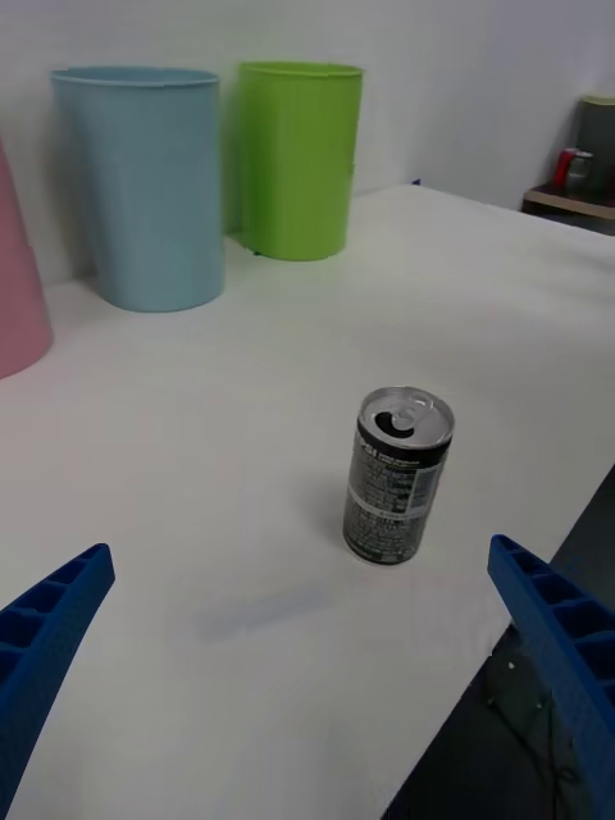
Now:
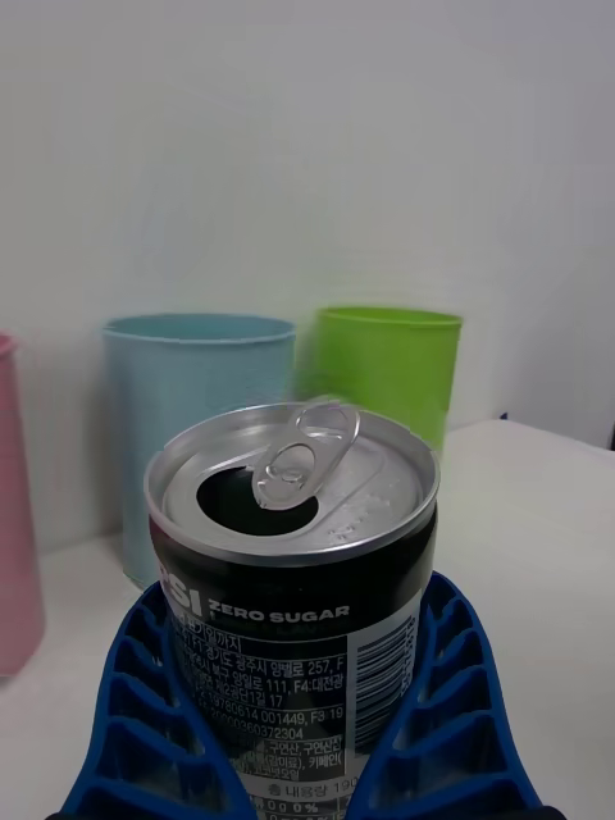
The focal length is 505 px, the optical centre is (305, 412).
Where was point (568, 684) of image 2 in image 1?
[418, 337]
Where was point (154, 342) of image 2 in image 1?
[102, 85]
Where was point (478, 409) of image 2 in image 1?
[392, 175]
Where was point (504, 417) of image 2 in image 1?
[416, 182]
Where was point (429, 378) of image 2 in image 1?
[335, 128]
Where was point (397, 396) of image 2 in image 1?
[309, 145]
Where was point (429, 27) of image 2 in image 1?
out of view
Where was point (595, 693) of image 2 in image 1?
[434, 339]
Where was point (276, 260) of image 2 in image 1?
[192, 8]
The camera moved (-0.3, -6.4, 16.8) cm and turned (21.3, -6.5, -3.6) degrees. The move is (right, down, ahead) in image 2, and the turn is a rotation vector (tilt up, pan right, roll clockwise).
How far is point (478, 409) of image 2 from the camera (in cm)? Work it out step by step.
Match in image 1: (392, 175)
Lens distortion: small
Corrected for the turn = (392, 175) rotated by (-21.3, 6.5, 3.6) degrees = (450, 382)
Disparity in x = 450 - 478 = -28 px
Pixels from centre = 450 - 305 = 145 px
Depth = (focal length * move right - pixels from centre * move ahead) / disparity = (505 * (-0.3) - 145 * 16.8) / (-28) = (-151.5 - 2436) / (-28) = -2587.5 / (-28) = 92.4 cm
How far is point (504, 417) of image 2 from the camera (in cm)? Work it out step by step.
Match in image 1: (416, 182)
Lens distortion: small
Corrected for the turn = (416, 182) rotated by (-21.3, 6.5, 3.6) degrees = (474, 389)
Disparity in x = 474 - 504 = -30 px
Pixels from centre = 474 - 305 = 169 px
Depth = (focal length * move right - pixels from centre * move ahead) / disparity = (505 * (-0.3) - 169 * 16.8) / (-30) = (-151.5 - 2839.2) / (-30) = -2990.7 / (-30) = 99.7 cm
